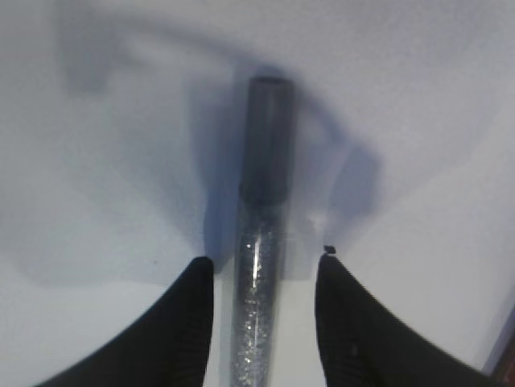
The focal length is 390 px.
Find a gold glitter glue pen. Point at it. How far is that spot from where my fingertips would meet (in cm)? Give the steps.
Where the fingertips would meet: pixel (265, 284), depth ≈ 12.0 cm
Gold glitter glue pen: pixel (270, 105), depth ≈ 9.8 cm
Ahead = object depth - fingertip depth = 9.8 - 12.0 = -2.2 cm
Right of the fingertips ≈ 0.1 cm
Down from the fingertips ≈ -5.0 cm
Distance = √(ahead² + right² + down²) = √((-2.2)² + 0.1² + (-5.0)²) = 5.5 cm
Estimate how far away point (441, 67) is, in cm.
10.6
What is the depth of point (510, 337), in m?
0.15
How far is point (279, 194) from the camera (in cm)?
10.8
